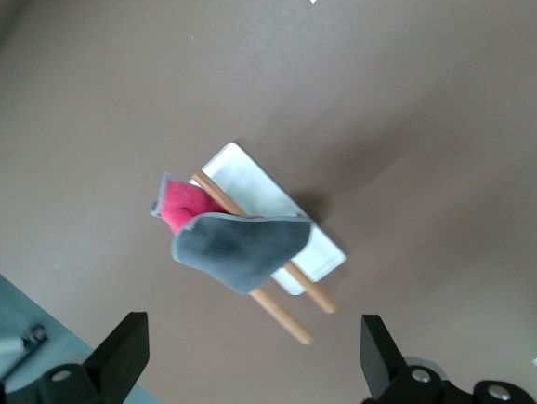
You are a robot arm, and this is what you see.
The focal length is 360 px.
Question: Which way is the grey cloth located at (237, 249), left or right of the gripper jaws?
(A) right
(B) left
Answer: (B) left

Question: How far are the tips of the gripper jaws from the white tray located at (231, 168)?
(A) 0.644 m
(B) 0.205 m
(C) 0.363 m
Answer: (C) 0.363 m

Question: How far must I push the gripper forward so the fingertips line up with the grey cloth located at (237, 249)?
(A) 0.125 m
(B) 0.425 m
(C) 0.784 m
(D) 0.230 m
Answer: (D) 0.230 m

